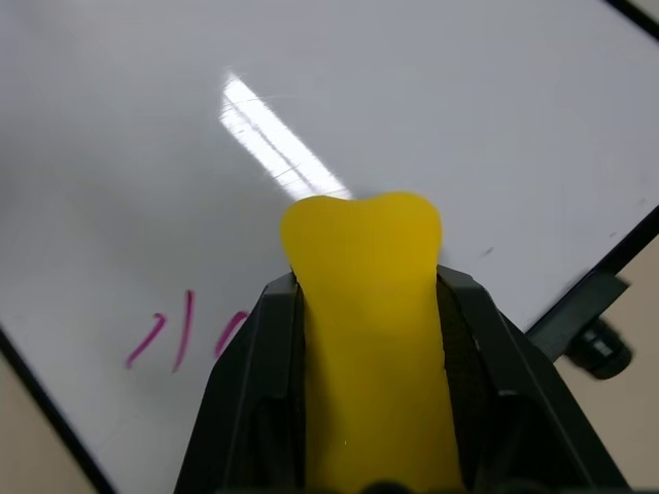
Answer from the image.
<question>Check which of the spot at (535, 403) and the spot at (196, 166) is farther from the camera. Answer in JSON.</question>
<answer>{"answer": "spot at (196, 166)"}</answer>
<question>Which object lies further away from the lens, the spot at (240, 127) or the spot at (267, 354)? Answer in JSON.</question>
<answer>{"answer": "spot at (240, 127)"}</answer>
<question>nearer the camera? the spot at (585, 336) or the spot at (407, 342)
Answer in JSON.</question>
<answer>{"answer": "spot at (407, 342)"}</answer>
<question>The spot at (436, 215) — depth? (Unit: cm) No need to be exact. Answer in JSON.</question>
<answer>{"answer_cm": 9}</answer>
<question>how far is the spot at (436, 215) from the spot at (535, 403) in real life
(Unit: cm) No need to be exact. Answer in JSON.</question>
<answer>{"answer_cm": 5}</answer>
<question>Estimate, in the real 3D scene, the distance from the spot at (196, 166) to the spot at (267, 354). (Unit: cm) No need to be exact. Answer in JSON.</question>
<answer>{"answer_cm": 8}</answer>
